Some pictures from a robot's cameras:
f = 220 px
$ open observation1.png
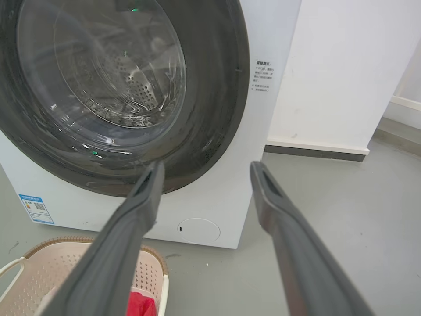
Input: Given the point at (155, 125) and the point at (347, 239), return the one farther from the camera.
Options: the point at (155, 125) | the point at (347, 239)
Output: the point at (347, 239)
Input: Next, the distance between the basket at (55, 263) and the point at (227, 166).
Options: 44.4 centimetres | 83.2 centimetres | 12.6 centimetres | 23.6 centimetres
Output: 44.4 centimetres
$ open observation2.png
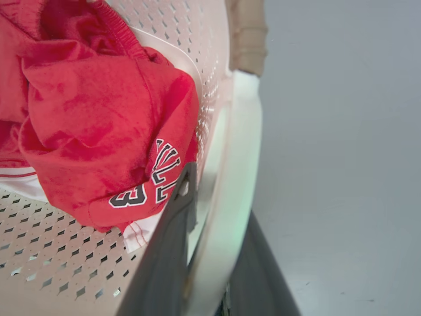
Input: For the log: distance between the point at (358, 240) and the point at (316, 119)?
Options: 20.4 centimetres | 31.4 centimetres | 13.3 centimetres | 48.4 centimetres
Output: 20.4 centimetres
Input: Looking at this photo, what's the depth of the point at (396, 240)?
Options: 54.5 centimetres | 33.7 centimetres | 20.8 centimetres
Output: 33.7 centimetres
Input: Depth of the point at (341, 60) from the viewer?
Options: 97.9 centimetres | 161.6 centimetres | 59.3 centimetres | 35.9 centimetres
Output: 35.9 centimetres
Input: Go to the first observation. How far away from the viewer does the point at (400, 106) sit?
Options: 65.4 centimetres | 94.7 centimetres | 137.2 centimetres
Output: 137.2 centimetres
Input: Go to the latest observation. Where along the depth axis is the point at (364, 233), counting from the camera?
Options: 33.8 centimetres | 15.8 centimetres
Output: 33.8 centimetres
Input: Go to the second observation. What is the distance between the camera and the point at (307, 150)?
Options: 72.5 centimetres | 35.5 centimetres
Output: 35.5 centimetres
